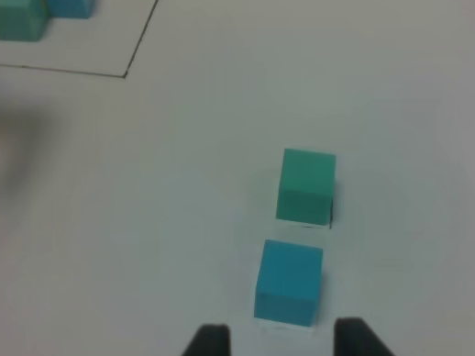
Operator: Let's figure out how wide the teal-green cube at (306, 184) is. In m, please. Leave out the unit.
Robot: 0.040
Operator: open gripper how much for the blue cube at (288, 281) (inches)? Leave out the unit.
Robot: 1.6
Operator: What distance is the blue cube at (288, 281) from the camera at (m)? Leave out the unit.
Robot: 0.364
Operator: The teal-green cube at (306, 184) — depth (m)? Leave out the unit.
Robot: 0.414
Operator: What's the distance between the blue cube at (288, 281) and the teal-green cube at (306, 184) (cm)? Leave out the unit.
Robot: 8.4
